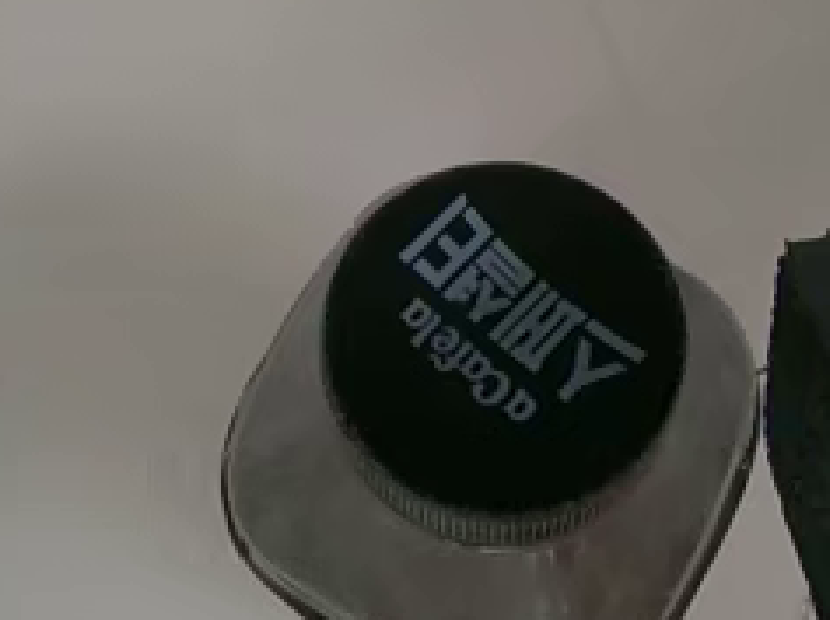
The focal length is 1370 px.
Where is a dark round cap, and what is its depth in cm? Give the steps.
Pixel: (502, 302)
Opposite edges: (428, 181), (587, 516)
Size in pixels = √((587 − 428)² + (516 − 181)²) = 371 px
Real size ≈ 3.9 cm
Depth = focal length × real size ÷ size in pixels = 1370 × 3.9 ÷ 371 = 14.4 cm
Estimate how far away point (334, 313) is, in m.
0.14
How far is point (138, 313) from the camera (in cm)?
31.6
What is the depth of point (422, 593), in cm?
15.6
